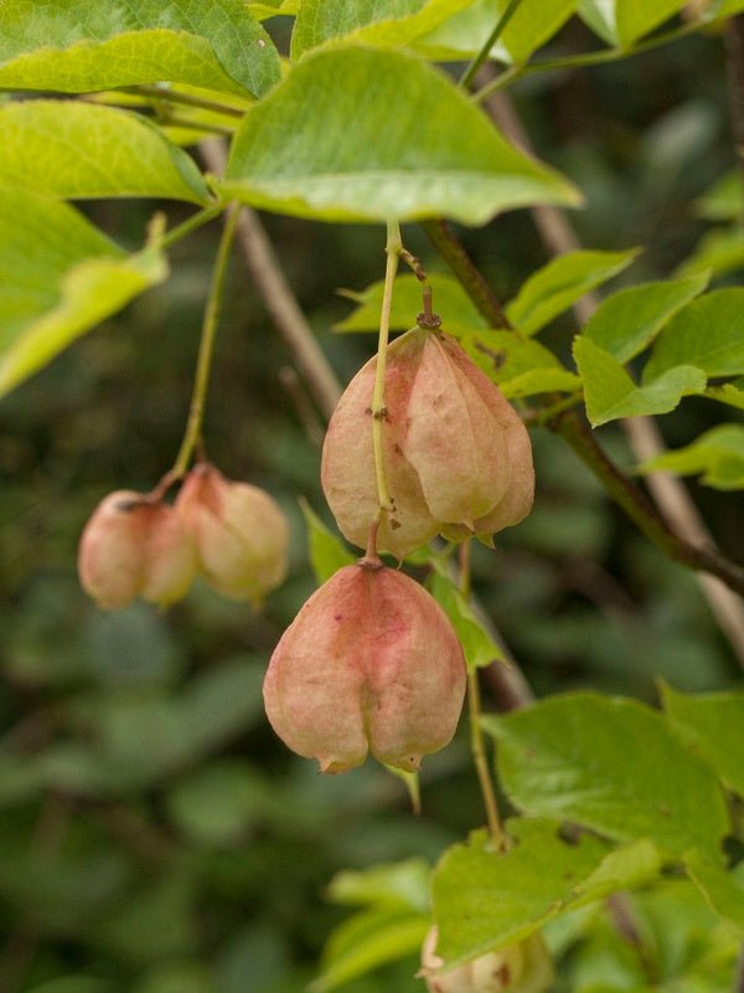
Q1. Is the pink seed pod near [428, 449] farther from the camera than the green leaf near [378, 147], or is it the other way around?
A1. I think the pink seed pod.

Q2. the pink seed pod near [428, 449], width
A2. I'd estimate 0.032 metres.

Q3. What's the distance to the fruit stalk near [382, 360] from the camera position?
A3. Close to 0.289 metres.

